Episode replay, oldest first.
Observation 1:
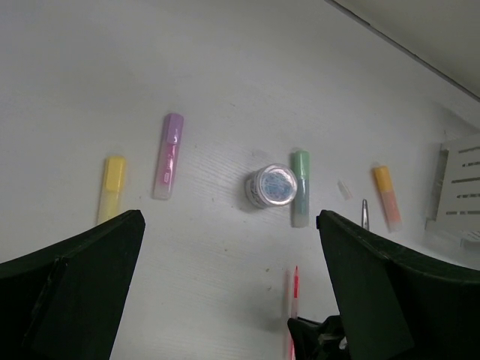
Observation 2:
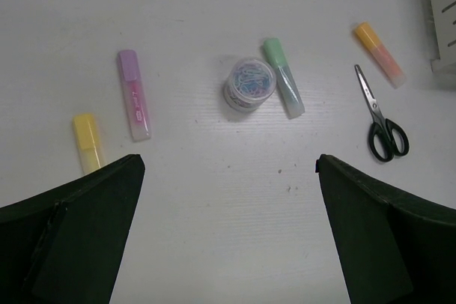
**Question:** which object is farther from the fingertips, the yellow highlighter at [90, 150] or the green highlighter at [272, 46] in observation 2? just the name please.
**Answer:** green highlighter

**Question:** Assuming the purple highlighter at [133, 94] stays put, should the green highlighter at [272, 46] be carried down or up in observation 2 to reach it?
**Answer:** down

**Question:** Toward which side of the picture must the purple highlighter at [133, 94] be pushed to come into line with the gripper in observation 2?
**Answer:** right

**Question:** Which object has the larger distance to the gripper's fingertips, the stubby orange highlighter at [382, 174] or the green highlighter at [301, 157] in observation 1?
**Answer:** stubby orange highlighter

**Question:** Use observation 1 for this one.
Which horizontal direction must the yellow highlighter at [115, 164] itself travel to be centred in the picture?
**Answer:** right

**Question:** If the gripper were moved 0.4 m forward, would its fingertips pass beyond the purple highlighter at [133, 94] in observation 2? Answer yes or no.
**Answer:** Yes.

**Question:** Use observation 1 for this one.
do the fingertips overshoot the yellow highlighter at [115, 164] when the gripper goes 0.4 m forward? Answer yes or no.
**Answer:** Yes.

